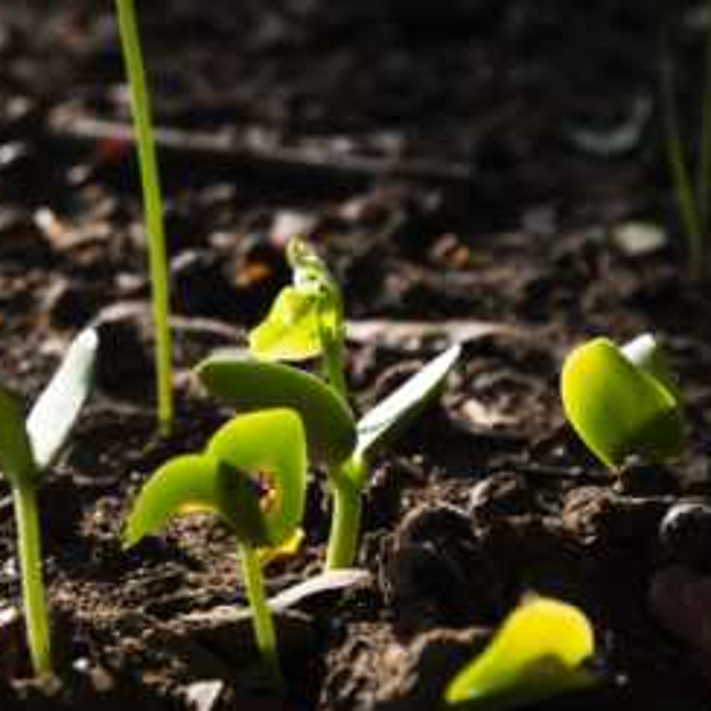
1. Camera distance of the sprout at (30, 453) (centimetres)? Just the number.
25.5
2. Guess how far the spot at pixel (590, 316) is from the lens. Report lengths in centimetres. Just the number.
44.3
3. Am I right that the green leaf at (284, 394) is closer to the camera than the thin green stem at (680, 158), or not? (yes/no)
Yes
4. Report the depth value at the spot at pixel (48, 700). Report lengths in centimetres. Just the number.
25.9
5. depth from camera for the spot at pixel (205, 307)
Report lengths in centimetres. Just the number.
44.6
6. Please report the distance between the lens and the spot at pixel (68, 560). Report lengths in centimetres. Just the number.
32.6
